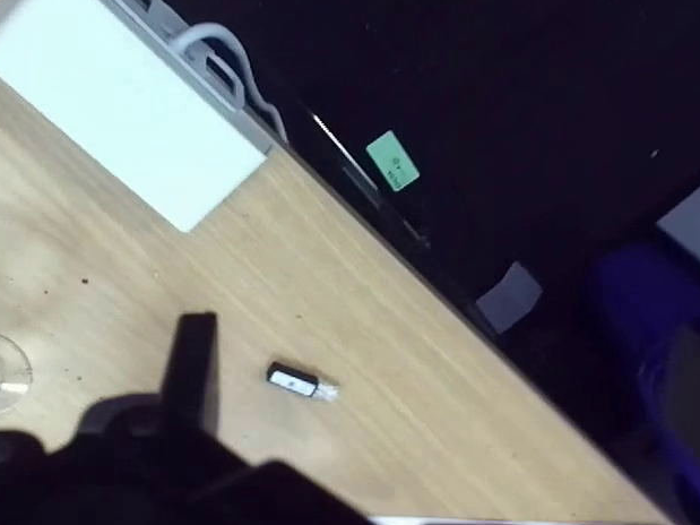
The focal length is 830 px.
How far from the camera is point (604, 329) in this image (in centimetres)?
149.9

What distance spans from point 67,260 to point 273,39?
0.77 meters

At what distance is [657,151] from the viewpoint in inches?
57.76

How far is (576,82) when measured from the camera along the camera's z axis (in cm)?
139.1

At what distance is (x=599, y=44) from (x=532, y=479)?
855 millimetres

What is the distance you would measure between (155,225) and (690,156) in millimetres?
1166

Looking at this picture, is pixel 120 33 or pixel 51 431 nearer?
pixel 120 33

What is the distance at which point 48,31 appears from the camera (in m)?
0.46

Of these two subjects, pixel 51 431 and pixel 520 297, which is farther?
pixel 520 297

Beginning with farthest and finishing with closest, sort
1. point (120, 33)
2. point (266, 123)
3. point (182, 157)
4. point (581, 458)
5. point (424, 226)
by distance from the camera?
point (424, 226), point (581, 458), point (266, 123), point (182, 157), point (120, 33)

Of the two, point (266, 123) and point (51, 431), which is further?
point (51, 431)

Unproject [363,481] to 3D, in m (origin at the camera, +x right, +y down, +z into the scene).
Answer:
(0.011, 0.191, 0.730)

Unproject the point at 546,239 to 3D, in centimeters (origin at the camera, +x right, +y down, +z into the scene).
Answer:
(35.0, -4.2, 151.1)

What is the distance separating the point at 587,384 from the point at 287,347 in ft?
3.75

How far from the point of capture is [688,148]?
147.3cm

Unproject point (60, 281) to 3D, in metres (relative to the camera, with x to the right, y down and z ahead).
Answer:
(-0.210, 0.014, 0.590)

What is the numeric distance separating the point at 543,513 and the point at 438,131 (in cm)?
75.7

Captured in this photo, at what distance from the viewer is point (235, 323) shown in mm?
634

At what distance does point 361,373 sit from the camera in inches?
26.63

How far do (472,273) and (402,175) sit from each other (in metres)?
0.24

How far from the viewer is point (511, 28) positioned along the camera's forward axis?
133.3 cm

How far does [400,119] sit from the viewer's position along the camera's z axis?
1367mm

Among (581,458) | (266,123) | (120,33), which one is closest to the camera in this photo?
(120,33)
